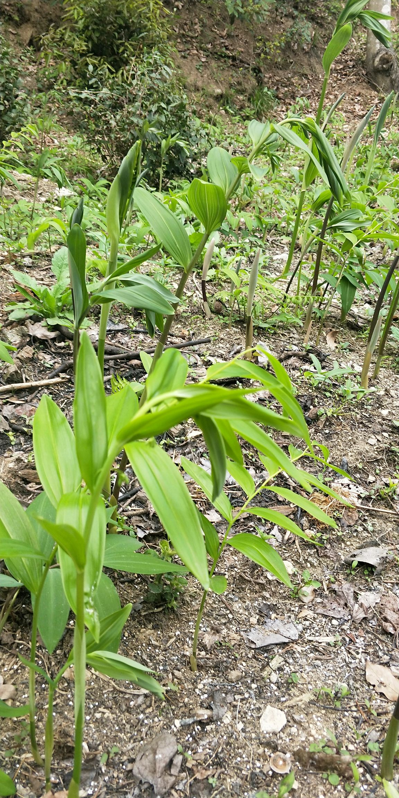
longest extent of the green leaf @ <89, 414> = 144 mm
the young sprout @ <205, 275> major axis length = 182 mm
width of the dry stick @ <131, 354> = 14 mm
